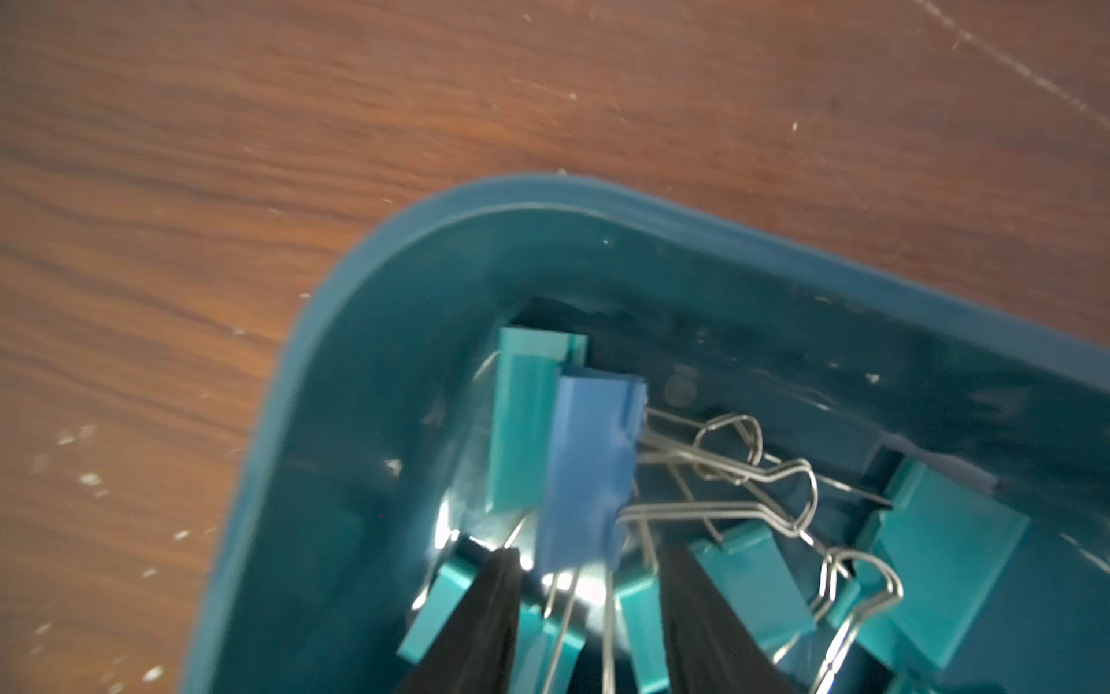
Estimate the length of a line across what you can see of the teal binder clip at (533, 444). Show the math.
Real span ≈ 5.1 cm
Edge pixels: (527, 508), (544, 331)
Span in the image = √((544 - 527)² + (508 - 331)²) = 178 px
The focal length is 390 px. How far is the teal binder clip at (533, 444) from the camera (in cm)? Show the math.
Depth = focal length · real span / span in the image = 390 · 5.1 / 178 = 11.2 cm
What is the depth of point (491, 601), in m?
0.073
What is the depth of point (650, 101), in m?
0.133
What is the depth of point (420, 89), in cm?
14.2
